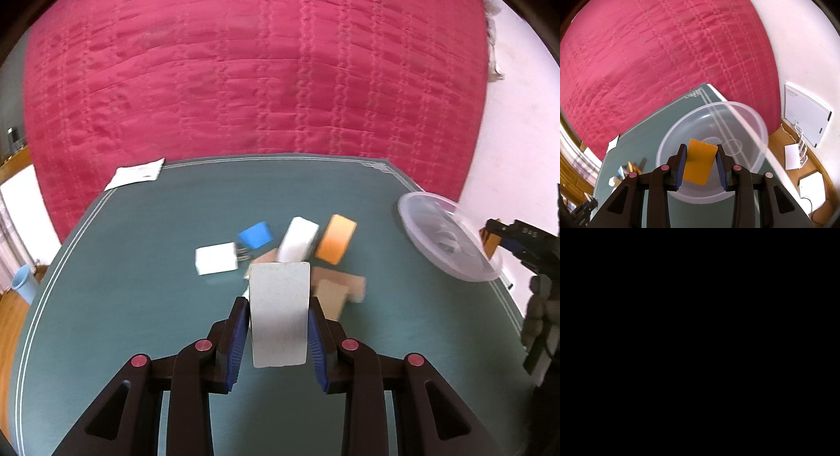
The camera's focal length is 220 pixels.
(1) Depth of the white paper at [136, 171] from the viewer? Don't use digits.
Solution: Eighteen inches
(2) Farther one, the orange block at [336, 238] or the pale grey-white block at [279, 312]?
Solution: The orange block
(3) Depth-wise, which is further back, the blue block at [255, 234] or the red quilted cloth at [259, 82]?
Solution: The red quilted cloth
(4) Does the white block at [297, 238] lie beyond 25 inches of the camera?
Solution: No
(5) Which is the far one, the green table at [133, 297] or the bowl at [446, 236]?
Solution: The bowl
